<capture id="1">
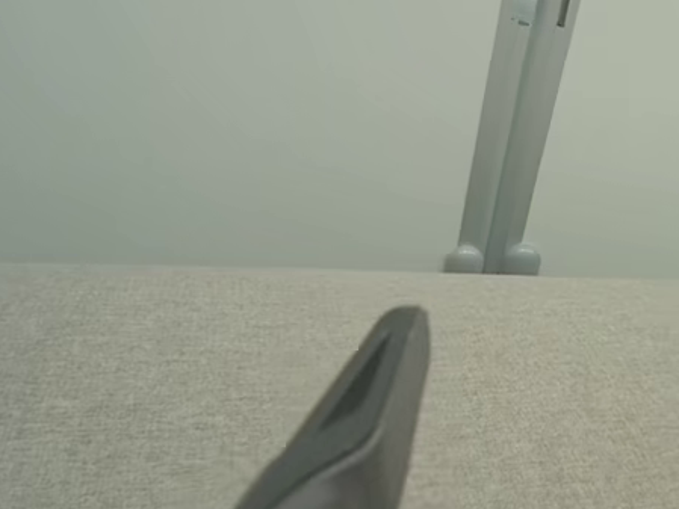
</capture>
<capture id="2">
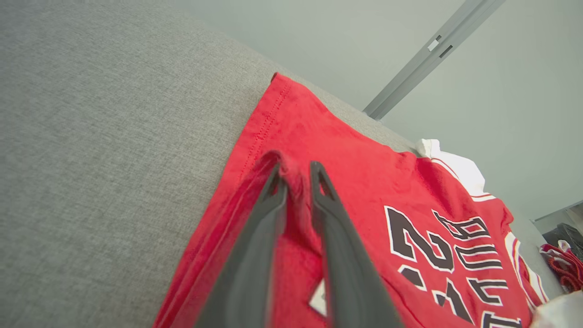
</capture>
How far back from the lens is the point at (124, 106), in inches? approximately 5.5 inches
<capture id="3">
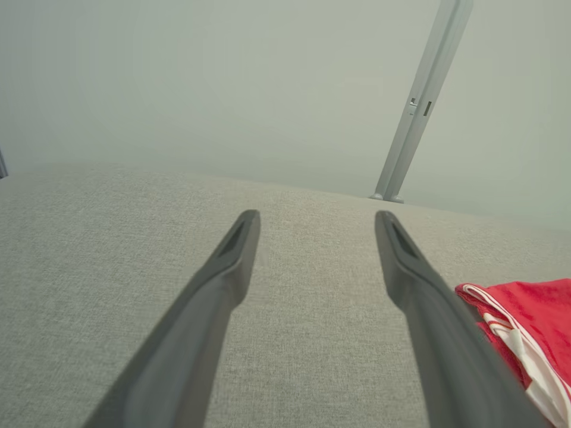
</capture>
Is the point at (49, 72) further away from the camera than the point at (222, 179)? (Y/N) Y
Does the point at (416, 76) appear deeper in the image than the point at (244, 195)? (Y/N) Y
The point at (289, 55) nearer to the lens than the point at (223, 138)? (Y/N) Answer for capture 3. Y
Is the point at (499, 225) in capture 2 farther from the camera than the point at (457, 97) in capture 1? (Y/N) N
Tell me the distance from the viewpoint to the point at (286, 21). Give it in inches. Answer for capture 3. approximately 23.0 inches
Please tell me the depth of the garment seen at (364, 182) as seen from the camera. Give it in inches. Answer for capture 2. approximately 8.3 inches
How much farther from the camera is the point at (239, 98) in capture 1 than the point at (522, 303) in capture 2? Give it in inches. 18.4 inches
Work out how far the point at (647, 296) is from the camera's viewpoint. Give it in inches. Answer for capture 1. approximately 17.0 inches
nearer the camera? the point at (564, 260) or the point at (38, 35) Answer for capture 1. the point at (38, 35)
